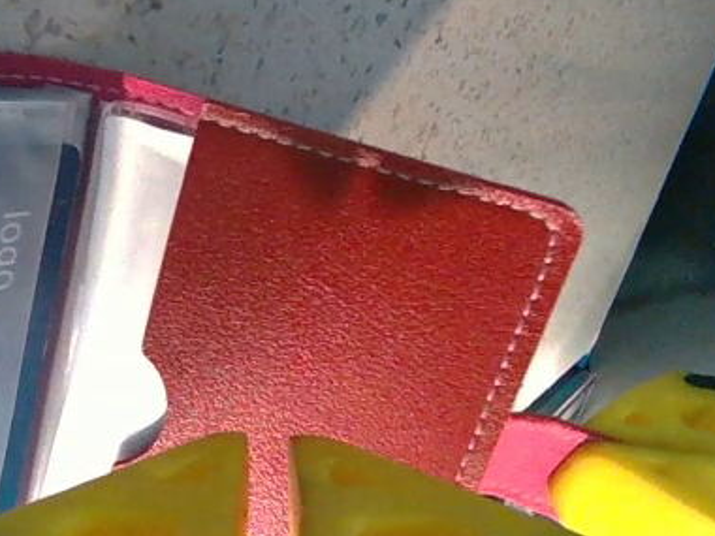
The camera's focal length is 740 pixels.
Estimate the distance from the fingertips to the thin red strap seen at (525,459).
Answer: About 69 mm.
